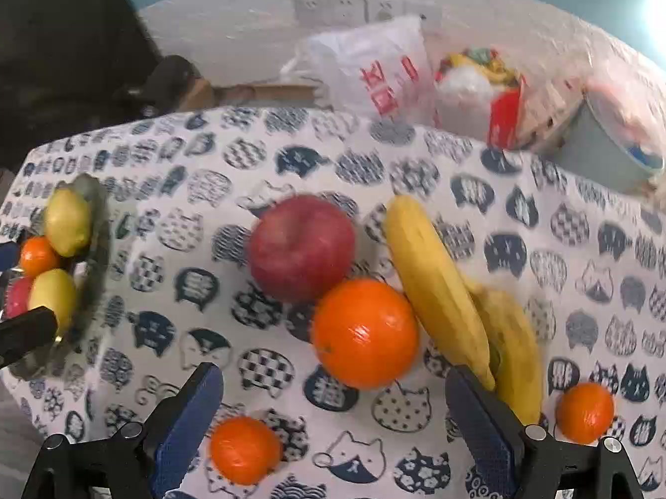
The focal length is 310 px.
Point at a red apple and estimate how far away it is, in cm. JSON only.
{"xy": [302, 248], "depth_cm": 17.2}
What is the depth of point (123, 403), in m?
0.196
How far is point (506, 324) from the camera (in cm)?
18.3
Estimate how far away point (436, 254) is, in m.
0.168
